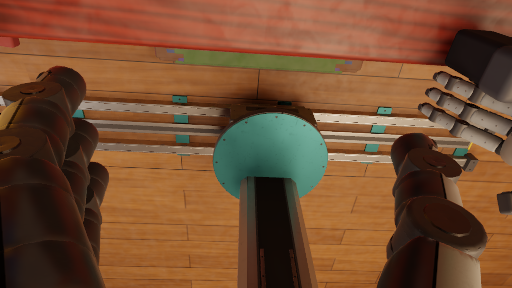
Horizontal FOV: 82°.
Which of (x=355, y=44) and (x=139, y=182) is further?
(x=139, y=182)

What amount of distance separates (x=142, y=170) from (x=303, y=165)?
0.791 m

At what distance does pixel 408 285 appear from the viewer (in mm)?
70

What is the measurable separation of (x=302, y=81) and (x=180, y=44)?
2.858ft

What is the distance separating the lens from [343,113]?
1255 mm

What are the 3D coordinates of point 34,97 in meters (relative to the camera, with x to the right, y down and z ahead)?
(-0.066, -0.014, 0.088)

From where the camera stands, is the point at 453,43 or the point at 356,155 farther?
the point at 356,155

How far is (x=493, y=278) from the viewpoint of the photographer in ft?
6.607

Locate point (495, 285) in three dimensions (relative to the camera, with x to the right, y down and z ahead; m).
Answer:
(1.665, 0.984, 2.062)

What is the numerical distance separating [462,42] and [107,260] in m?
2.016

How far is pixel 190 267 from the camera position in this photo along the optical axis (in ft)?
6.091

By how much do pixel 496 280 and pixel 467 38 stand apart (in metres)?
2.408

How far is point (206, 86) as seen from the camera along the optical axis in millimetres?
1205

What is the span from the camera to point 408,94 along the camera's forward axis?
1.249 meters

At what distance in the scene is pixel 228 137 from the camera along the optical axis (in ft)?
3.437

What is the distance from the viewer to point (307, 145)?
107.6 cm

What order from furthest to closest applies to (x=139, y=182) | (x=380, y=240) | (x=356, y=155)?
(x=380, y=240) → (x=139, y=182) → (x=356, y=155)

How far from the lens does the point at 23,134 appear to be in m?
0.072

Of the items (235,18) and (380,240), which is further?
(380,240)

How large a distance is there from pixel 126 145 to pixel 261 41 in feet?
3.567

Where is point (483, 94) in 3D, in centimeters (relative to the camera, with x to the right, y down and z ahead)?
(26.4, -5.7, 34.4)

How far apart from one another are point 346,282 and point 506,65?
2.003 meters

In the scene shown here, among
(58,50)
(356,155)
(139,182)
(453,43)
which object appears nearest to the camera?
(453,43)
